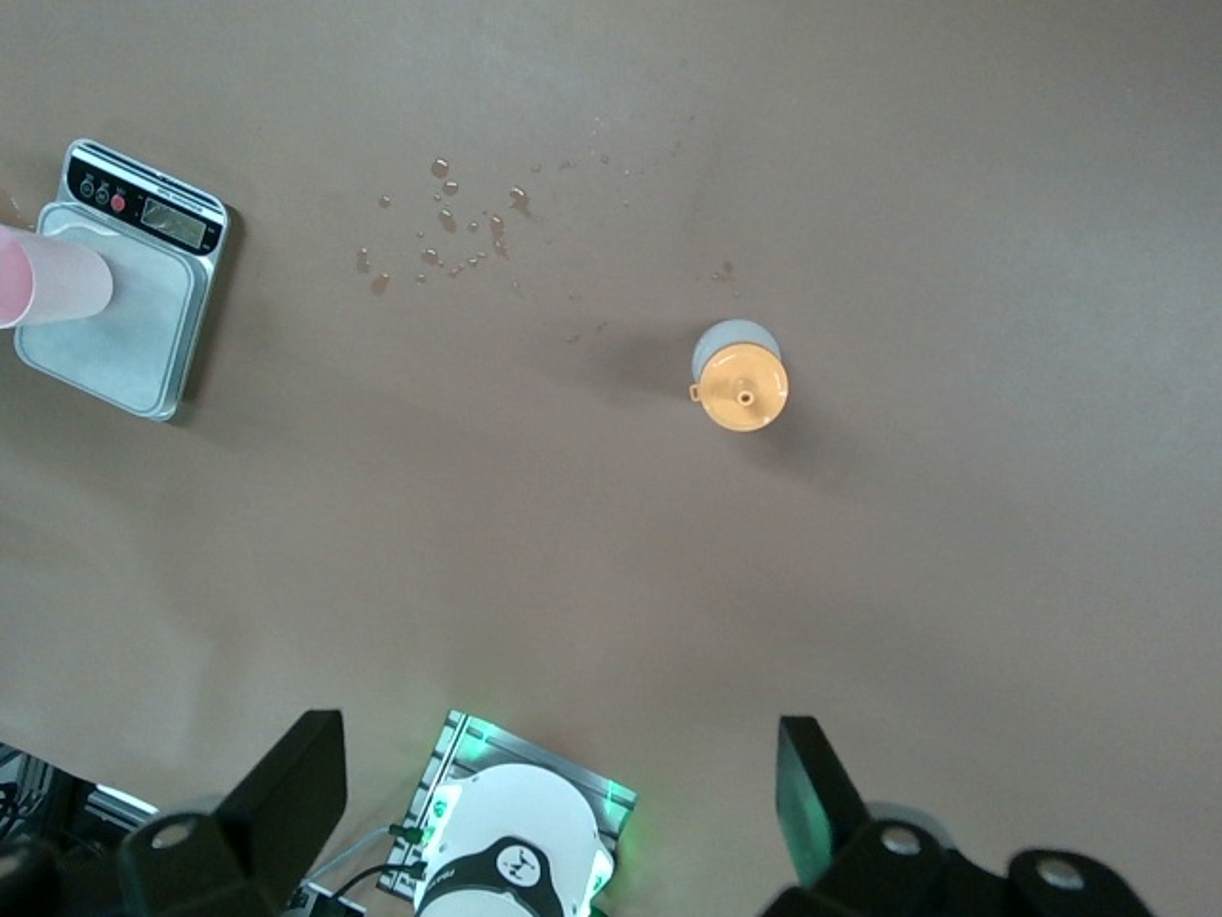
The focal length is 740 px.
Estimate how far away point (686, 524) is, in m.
0.63
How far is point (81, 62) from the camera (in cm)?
60.8
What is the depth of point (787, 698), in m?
0.66
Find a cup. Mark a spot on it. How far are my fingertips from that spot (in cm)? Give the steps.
Where the fingertips would meet: at (566, 731), depth ≈ 16.4 cm
Cup: at (52, 277), depth ≈ 54.0 cm
Forward = object depth − fingertip depth = 54.0 − 16.4 = 37.6 cm
Right of the fingertips ≈ -40.5 cm
Down from the fingertips ≈ -19.6 cm
Total distance = √(forward² + right² + down²) = √(37.6² + (-40.5)² + (-19.6)²) = 58.6 cm
